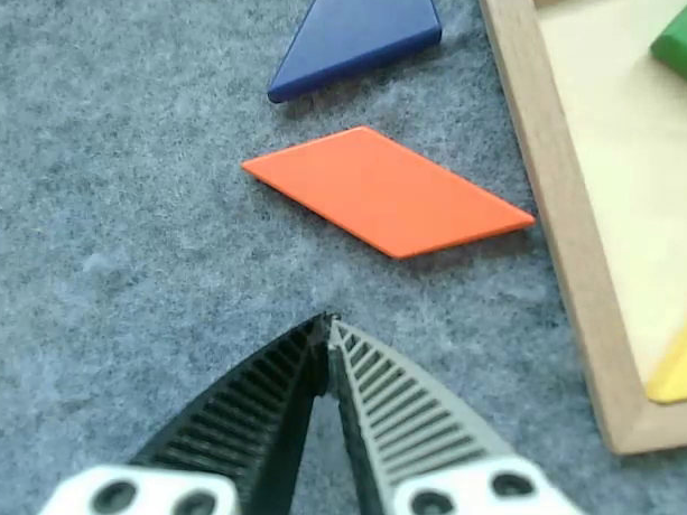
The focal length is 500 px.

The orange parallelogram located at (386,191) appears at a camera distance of 124 mm.
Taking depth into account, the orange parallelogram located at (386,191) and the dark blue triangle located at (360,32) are 41 mm apart.
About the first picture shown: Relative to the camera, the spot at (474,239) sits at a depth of 129 mm.
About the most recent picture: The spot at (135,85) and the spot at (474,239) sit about 105 mm from each other.
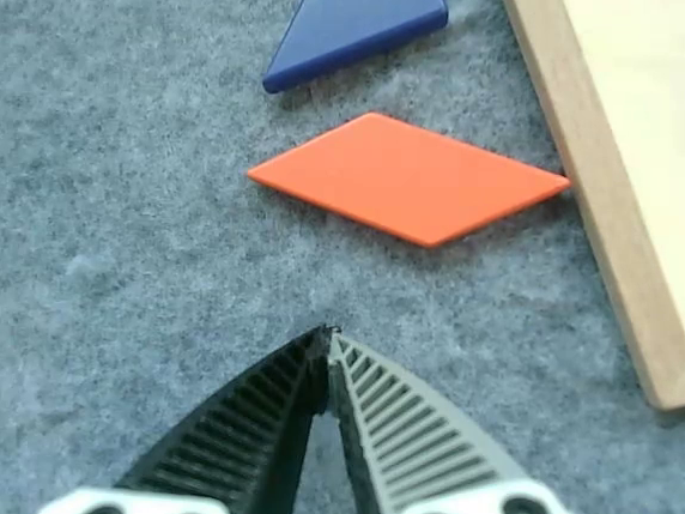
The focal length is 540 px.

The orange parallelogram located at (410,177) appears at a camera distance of 124 mm.
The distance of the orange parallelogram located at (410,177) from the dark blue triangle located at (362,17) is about 40 mm.
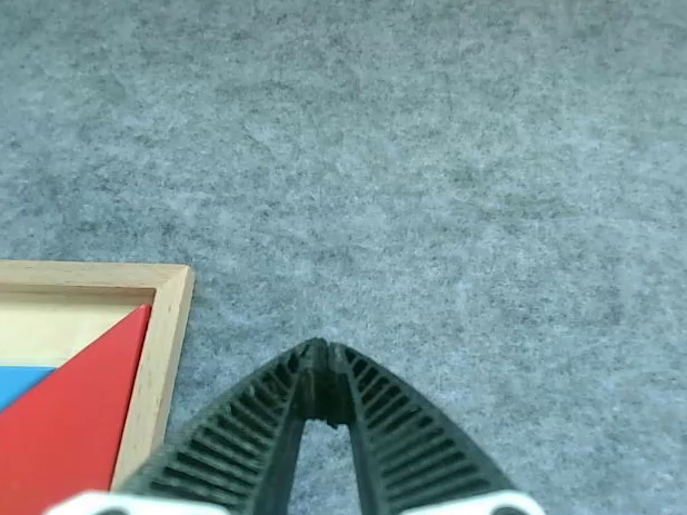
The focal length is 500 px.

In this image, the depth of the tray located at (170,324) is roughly 169 mm.
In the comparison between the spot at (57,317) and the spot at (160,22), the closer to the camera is the spot at (57,317).
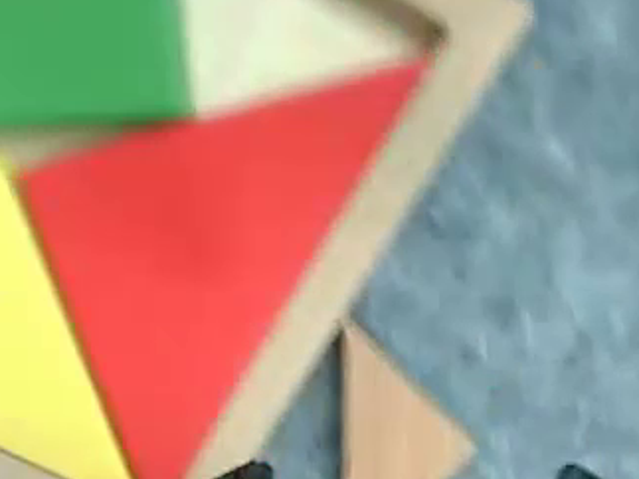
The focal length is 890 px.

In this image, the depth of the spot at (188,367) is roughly 156 mm.
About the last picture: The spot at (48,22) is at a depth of 141 mm.
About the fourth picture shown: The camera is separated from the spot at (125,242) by 150 mm.
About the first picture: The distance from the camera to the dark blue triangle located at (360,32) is 127 mm.
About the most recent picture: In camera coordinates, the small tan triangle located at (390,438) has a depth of 161 mm.
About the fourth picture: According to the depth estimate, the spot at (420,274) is 160 mm from the camera.
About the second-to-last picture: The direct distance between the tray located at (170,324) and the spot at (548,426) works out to 126 mm.
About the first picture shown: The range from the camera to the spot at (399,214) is 123 mm.
